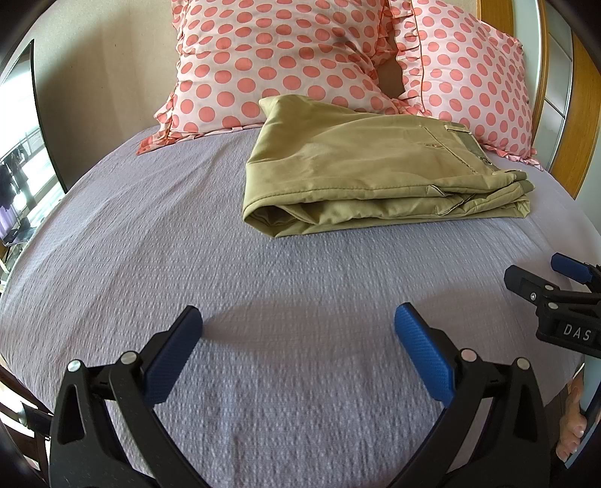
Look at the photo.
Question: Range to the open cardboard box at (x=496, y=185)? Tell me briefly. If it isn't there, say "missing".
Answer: missing

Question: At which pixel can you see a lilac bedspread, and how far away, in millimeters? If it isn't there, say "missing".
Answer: (x=188, y=244), 151mm

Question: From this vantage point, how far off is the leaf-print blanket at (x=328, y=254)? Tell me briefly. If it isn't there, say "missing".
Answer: missing

